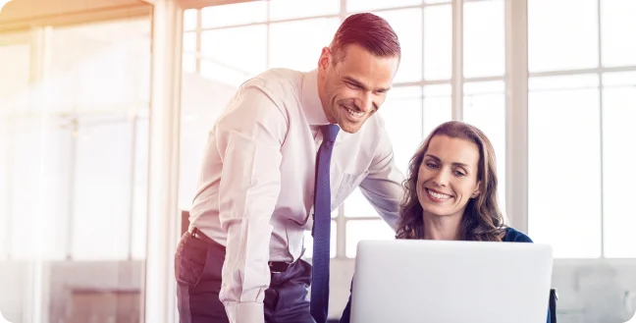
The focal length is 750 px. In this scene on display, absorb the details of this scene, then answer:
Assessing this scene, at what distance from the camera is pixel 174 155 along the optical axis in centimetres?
460

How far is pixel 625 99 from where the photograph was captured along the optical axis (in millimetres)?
3584

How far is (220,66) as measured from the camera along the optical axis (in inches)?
181

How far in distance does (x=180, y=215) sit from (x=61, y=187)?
725mm

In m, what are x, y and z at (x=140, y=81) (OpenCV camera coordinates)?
(-1.07, -0.48, 4.54)

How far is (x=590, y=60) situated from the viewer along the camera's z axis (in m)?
3.67

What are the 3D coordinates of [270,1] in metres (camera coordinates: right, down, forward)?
(-0.29, -0.96, 4.53)

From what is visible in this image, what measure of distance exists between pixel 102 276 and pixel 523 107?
262cm

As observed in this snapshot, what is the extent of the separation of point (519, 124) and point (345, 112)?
1.83 metres

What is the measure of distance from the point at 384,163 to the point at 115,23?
2608mm

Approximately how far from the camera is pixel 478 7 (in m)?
3.84

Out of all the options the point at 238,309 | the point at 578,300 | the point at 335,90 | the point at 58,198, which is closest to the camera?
the point at 238,309

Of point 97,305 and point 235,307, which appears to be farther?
point 97,305

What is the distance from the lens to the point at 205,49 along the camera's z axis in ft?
15.4

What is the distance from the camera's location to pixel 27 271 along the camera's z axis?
4.16m

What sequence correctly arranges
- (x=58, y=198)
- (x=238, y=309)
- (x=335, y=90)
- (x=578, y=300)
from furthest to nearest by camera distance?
1. (x=58, y=198)
2. (x=578, y=300)
3. (x=335, y=90)
4. (x=238, y=309)

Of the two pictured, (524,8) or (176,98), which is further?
(176,98)

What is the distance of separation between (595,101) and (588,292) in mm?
916

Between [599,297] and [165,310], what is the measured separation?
2.49m

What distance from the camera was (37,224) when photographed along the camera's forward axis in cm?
417

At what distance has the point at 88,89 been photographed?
4445mm

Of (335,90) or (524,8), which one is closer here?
(335,90)

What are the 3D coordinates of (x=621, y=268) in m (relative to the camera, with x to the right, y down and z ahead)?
(1.44, 0.51, 3.55)
